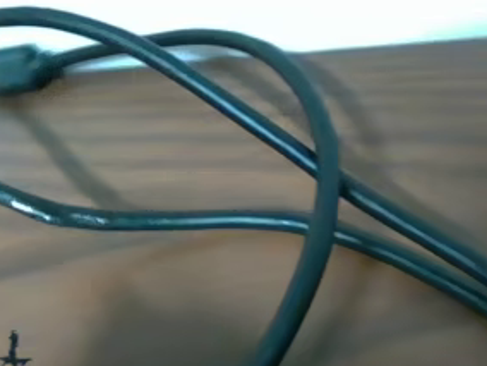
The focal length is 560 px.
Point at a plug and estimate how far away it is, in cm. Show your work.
Location: (9, 69)
Edge pixels: (3, 48), (9, 94)
Size in pixels = sqrt((9 - 3)^2 + (94 - 48)^2) = 46 px
True size ≈ 1.5 cm
Distance = focal length * true size / size in pixels = 560 * 1.5 / 46 = 18.3 cm
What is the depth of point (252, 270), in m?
0.123
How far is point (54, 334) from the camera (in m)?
0.125
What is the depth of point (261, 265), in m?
0.123
